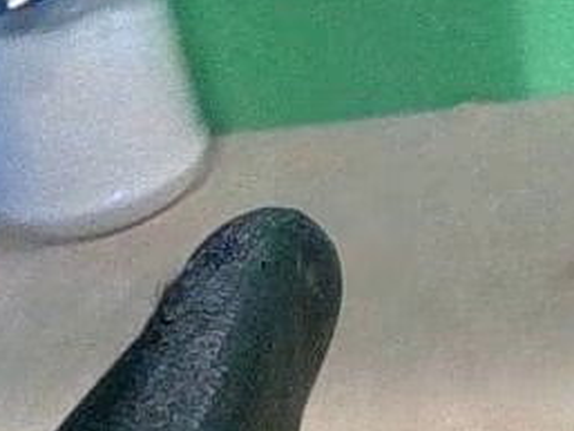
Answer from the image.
Measured from the camera, the surface at <103, 284> is 39.1 cm away.
Of the surface at <512, 324> and the surface at <525, 110>, the camera is closer to the surface at <512, 324>.
Between the surface at <501, 300> and the surface at <3, 117>, the one that comes first in depth is the surface at <501, 300>.
The surface at <465, 175> has a depth from the camera of 40.8 cm.
The surface at <403, 179> sits 41.5 cm from the camera.
The distance of the surface at <512, 324> from the surface at <103, 284> is about 17.2 cm.
The 3D distance between the surface at <403, 179> and the surface at <3, 117> comes to 17.0 cm.
